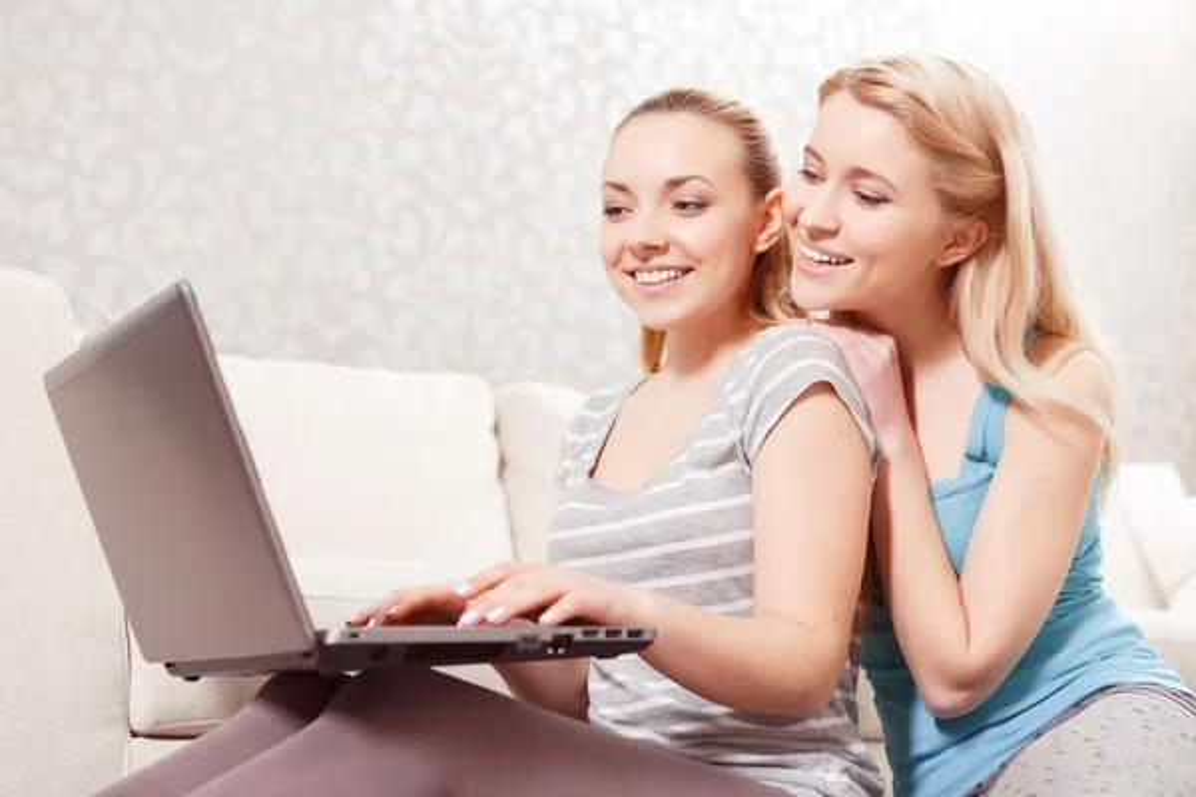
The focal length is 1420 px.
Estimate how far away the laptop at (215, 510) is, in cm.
88.1
